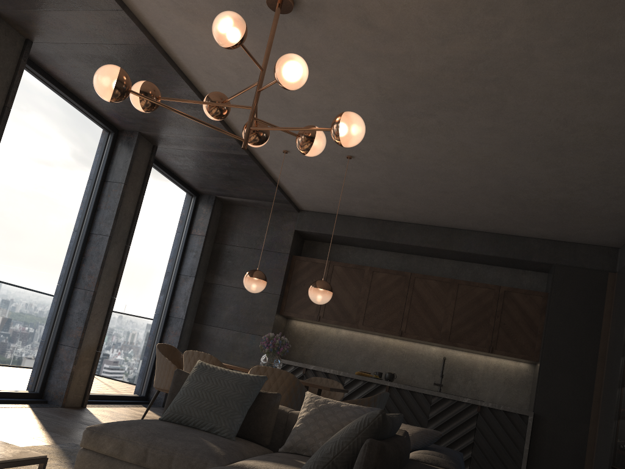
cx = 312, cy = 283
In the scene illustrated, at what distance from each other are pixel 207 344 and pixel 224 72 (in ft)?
13.7

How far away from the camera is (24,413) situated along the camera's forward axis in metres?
4.69

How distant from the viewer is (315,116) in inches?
188

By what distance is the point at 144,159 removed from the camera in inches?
240

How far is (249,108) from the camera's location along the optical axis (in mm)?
3238

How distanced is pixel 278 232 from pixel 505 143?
150 inches

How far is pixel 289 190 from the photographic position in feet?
22.7

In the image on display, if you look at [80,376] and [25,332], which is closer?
[25,332]

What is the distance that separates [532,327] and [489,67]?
3.93 metres

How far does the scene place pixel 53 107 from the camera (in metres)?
5.11

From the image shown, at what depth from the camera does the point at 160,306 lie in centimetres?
732

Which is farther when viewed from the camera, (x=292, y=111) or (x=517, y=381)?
(x=517, y=381)

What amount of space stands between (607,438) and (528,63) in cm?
401

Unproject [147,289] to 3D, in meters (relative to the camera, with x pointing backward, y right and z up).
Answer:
(-6.98, -2.14, -0.07)

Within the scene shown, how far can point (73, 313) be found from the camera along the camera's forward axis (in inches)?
220

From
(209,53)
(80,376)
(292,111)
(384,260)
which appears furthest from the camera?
(384,260)

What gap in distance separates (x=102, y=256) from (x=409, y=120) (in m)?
3.41

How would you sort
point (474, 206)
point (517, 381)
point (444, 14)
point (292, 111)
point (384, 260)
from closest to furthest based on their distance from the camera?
point (444, 14), point (292, 111), point (474, 206), point (517, 381), point (384, 260)

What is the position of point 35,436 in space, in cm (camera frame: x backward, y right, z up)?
(-388, -199, -110)

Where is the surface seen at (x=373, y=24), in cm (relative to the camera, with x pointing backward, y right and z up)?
(-340, 39, 163)

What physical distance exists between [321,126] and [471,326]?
3330 mm

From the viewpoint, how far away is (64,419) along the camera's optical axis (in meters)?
4.81

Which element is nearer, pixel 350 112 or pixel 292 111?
pixel 350 112
